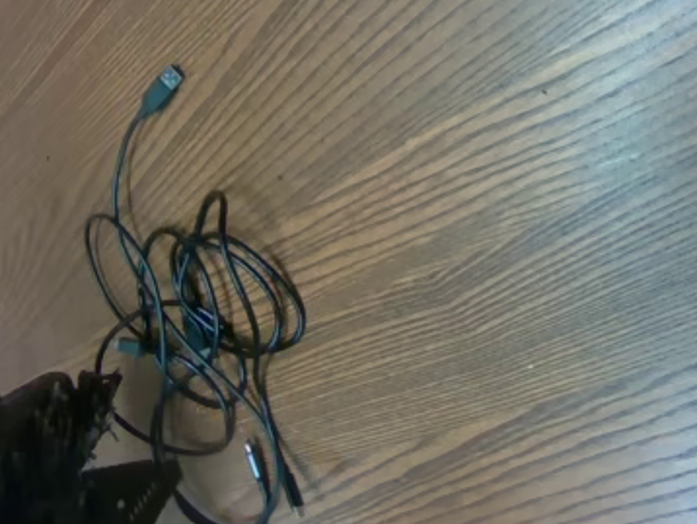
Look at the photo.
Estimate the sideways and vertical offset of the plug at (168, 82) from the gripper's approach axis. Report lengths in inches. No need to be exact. Move 7 in to the left and 2 in down.
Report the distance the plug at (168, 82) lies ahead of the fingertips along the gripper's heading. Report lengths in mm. 354 mm forward.
